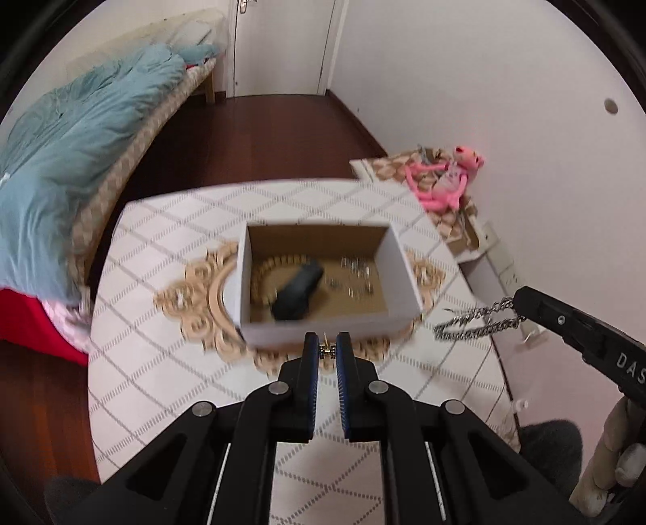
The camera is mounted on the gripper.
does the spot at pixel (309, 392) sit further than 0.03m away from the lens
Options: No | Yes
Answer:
Yes
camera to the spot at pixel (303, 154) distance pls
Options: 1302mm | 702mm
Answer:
1302mm
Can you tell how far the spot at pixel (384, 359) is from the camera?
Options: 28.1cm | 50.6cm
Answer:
28.1cm
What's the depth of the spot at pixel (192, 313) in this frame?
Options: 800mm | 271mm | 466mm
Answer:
271mm
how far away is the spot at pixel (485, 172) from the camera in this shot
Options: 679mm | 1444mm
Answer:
679mm
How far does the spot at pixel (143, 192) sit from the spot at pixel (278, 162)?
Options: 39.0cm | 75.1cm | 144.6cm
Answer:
75.1cm
